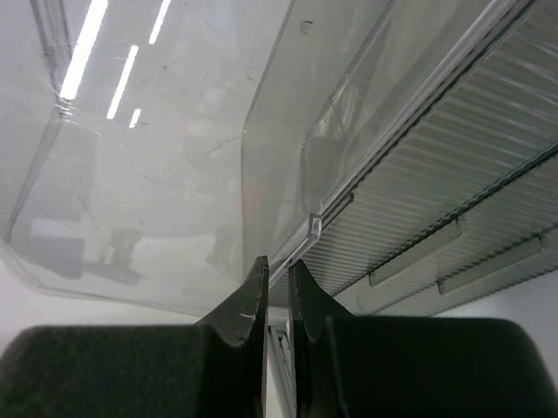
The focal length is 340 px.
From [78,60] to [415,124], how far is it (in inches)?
10.90

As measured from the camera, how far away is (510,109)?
0.344 ft

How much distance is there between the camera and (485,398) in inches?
1.17

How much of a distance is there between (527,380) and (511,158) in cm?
11.5

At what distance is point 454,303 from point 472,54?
0.669ft

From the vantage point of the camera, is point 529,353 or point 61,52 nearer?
point 529,353

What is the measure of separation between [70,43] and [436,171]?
277 mm

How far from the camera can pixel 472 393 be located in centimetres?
3.0

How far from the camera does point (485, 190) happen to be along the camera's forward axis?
138mm

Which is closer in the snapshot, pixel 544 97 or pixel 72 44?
pixel 544 97

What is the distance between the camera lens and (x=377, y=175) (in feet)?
0.403

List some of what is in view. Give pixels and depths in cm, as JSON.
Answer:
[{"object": "tray", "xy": [349, 205], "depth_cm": 13.5}]

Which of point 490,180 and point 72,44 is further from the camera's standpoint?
point 72,44

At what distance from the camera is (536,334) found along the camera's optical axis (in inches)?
8.10

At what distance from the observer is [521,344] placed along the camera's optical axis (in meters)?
0.033

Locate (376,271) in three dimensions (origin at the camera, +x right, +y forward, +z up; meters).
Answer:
(0.053, 0.195, -0.034)

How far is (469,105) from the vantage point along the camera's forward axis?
4.07 inches

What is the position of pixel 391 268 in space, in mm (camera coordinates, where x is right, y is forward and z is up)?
(60, 192, -32)
